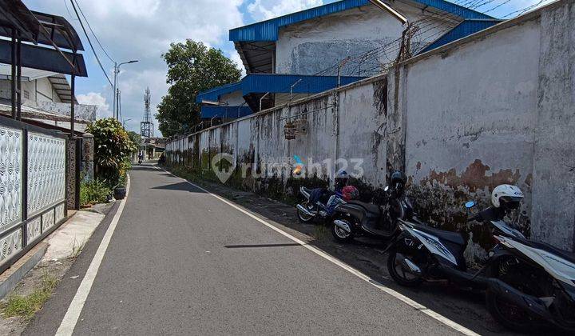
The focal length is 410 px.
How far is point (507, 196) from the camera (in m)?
4.805
